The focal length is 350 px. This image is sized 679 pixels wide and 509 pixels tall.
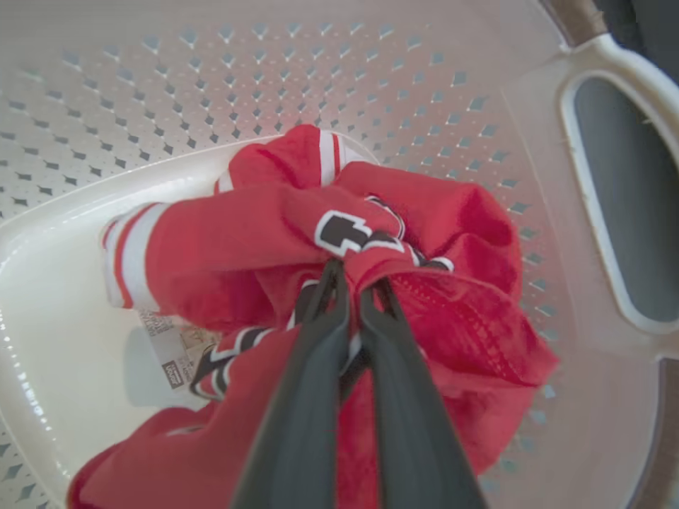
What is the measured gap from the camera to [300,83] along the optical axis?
17.0cm

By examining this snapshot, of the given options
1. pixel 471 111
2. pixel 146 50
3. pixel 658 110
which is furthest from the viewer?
pixel 471 111

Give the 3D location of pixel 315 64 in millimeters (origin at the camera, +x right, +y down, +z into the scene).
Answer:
(-11, -88, 157)

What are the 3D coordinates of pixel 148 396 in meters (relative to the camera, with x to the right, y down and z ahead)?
(-0.116, 0.086, 0.219)

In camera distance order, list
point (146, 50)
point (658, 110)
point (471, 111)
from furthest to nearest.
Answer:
point (471, 111) → point (146, 50) → point (658, 110)

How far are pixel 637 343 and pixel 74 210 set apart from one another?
0.920ft

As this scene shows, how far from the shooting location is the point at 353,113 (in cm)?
19.4

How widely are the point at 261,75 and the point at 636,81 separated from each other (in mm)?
143

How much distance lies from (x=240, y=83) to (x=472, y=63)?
0.10 metres

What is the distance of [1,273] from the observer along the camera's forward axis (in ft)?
0.65

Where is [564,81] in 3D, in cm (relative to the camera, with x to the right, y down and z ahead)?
(7.8, -6.0, 11.1)

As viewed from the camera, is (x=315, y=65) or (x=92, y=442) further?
(x=92, y=442)

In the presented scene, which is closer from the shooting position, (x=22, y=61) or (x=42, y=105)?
(x=22, y=61)

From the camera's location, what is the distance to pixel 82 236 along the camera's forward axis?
21.0 cm

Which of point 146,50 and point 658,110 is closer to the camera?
point 658,110

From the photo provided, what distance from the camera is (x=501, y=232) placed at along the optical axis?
0.14 metres

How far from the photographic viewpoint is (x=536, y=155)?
132mm

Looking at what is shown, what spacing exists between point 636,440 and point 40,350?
29.8 cm

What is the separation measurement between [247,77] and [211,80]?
16 mm

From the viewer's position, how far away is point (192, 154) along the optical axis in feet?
0.68

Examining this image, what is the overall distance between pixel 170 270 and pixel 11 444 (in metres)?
0.14

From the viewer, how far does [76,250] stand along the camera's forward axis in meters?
0.21

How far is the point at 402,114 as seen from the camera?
176 millimetres
